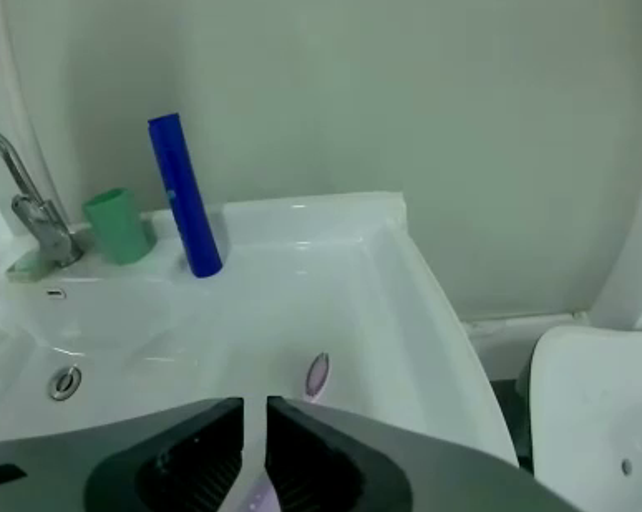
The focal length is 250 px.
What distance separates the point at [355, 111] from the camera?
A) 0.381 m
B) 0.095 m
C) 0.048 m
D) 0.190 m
A
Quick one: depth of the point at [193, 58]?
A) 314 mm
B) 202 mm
A
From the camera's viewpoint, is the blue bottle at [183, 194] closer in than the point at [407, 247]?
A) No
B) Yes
B
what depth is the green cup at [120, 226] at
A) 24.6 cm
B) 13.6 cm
A
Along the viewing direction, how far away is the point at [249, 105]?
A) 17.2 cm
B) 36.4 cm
B
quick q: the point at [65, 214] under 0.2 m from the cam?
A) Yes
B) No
B
